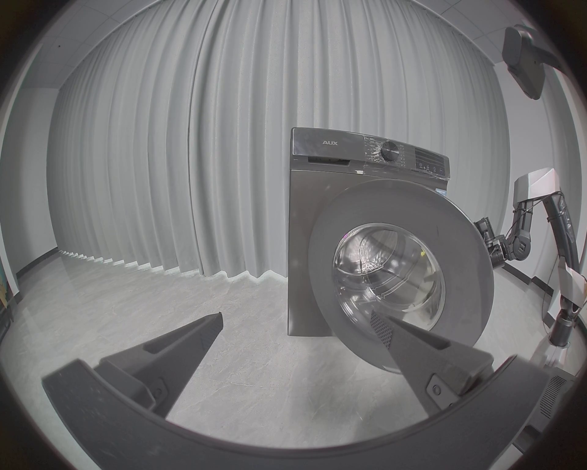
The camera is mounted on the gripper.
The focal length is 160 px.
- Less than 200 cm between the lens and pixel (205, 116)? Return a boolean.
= true
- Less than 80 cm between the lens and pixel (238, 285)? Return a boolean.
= false
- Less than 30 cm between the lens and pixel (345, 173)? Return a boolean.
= false
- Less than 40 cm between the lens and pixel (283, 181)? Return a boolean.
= false
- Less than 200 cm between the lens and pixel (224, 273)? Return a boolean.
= true
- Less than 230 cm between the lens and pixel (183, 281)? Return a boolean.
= true
